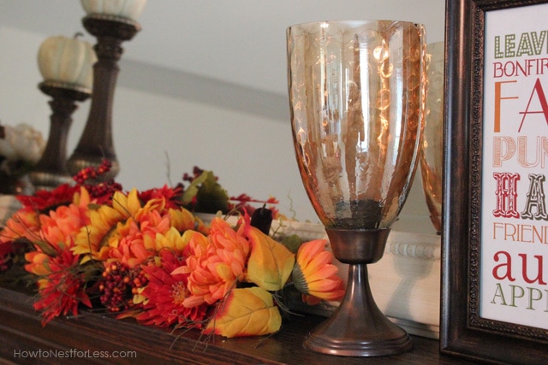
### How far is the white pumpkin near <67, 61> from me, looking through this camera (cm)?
174.7 cm

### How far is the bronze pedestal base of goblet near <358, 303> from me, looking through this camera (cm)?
93.4 cm

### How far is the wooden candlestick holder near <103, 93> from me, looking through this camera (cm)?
157.7 cm

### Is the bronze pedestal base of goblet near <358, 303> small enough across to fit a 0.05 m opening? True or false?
False

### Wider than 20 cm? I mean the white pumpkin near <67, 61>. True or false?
False

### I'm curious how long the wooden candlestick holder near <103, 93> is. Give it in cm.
22.8 cm

